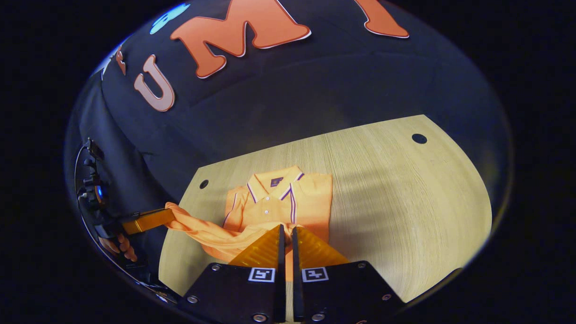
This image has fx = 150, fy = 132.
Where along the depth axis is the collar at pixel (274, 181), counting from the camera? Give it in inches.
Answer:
16.4 in
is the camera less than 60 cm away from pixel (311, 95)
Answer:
yep
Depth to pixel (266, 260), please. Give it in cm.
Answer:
8.2 cm
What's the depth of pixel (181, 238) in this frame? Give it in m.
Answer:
0.352 m
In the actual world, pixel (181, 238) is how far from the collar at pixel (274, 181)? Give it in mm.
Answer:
403 mm
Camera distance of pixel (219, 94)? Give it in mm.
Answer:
395 mm
